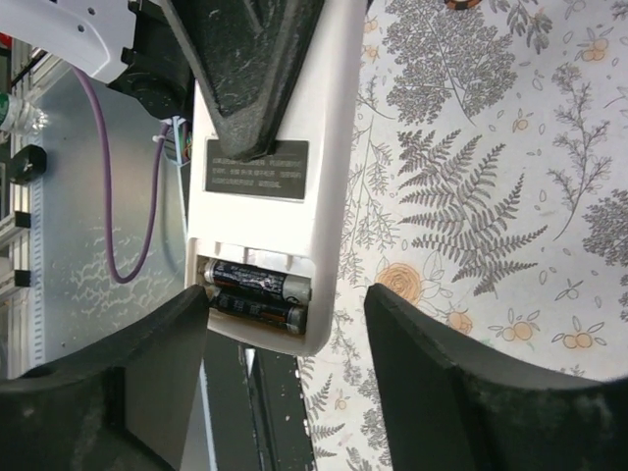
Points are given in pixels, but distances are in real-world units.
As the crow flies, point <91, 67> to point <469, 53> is 32.9 centimeters.
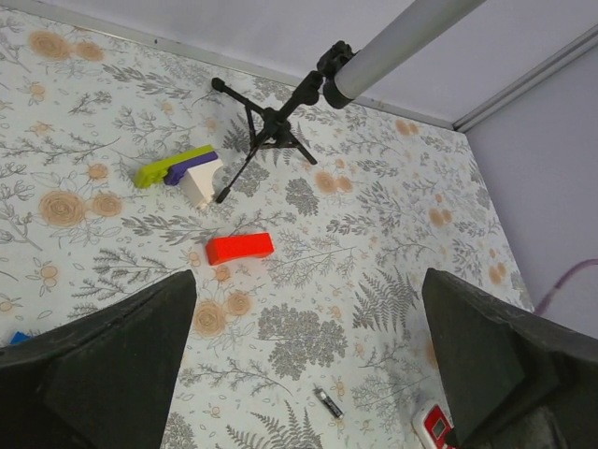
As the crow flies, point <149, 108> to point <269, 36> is 22.7 centimeters.
